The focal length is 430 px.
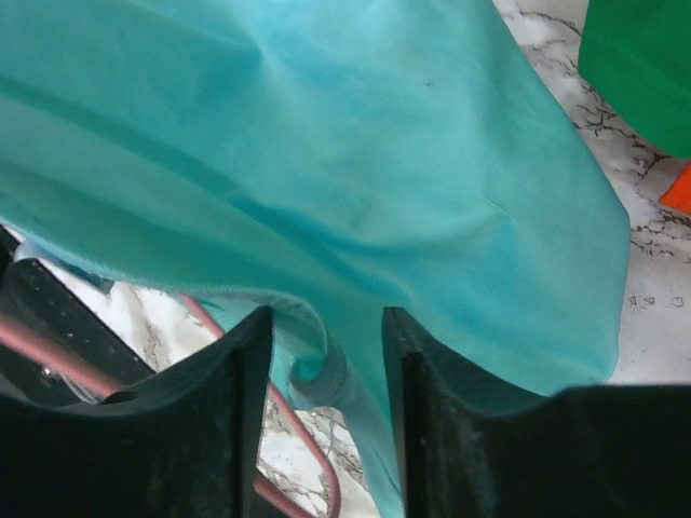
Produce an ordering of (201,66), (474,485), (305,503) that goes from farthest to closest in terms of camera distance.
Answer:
(305,503)
(201,66)
(474,485)

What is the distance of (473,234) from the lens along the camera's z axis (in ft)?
0.604

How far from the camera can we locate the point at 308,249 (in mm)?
207

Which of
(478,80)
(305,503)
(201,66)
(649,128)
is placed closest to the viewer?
(649,128)

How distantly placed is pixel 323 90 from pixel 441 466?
172mm

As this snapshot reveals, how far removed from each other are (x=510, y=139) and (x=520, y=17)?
83mm

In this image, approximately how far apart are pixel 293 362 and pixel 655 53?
172mm

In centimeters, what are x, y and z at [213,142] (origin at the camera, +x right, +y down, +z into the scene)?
(-6.5, -5.7, 20.4)

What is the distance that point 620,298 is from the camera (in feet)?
0.618

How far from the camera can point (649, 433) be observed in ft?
0.105

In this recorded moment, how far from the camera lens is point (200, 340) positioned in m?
0.315

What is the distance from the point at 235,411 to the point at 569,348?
161mm

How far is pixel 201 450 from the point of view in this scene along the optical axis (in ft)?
0.244

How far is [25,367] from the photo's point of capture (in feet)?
1.255

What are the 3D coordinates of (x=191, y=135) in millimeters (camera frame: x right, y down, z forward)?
(-73, -59, 200)

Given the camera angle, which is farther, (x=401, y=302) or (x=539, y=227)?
(x=401, y=302)

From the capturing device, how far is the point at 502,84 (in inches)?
6.99

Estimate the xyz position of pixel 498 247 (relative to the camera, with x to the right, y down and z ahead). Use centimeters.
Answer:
(6.5, -0.6, 18.4)

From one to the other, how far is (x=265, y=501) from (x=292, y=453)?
53 mm

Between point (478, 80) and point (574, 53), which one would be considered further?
point (574, 53)

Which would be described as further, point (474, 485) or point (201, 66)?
point (201, 66)

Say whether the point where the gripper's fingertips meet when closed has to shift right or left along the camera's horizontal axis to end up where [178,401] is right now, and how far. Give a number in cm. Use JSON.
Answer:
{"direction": "left", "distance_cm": 2.0}

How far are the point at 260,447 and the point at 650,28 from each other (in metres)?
0.326

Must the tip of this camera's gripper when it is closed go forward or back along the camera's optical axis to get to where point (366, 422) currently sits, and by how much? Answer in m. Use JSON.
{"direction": "forward", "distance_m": 0.036}

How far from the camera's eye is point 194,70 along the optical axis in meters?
0.195

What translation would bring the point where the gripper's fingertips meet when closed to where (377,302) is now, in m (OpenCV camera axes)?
(0.021, 0.002, 0.060)

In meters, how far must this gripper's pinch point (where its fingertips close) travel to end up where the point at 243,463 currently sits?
0.058
